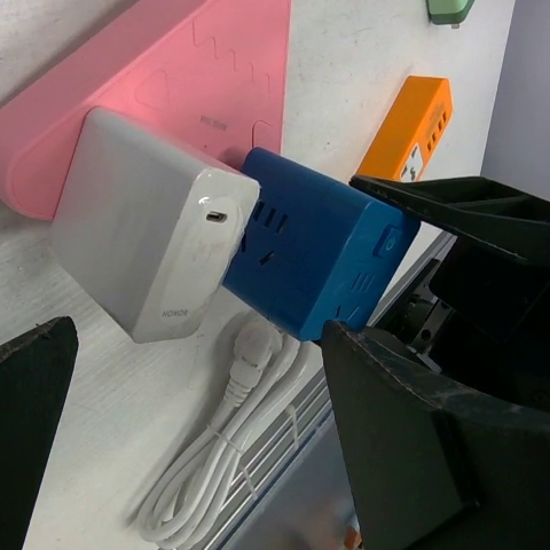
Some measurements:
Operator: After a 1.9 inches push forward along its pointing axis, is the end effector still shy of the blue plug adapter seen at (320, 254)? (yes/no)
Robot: no
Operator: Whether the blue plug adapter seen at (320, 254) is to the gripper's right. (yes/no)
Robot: yes
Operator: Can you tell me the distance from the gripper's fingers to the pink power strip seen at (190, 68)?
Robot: approx. 3.7 inches
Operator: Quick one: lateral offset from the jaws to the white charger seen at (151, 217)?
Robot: left 0.5 inches
